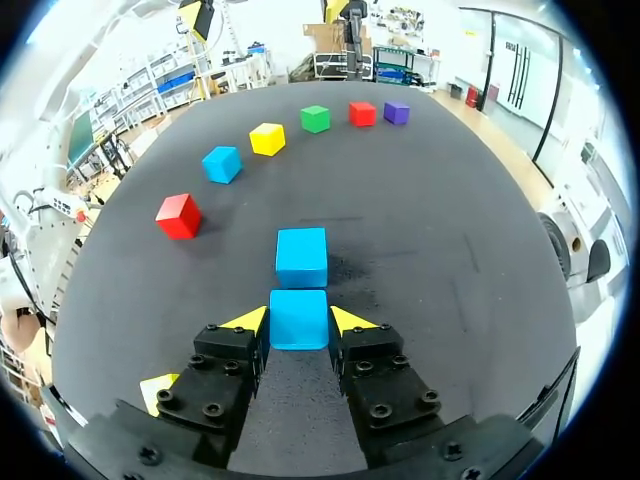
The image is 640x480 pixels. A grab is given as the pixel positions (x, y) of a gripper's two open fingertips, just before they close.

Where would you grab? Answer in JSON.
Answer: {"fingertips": [[168, 244], [199, 202]]}

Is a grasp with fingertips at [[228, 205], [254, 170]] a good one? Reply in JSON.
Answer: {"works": false, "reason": "misses"}

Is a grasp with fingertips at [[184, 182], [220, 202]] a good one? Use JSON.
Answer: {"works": false, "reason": "misses"}

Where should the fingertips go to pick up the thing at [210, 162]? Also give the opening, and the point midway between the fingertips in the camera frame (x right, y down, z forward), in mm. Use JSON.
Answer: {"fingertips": [[200, 171], [243, 177]], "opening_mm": 68, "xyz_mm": [-97, -66, 220]}

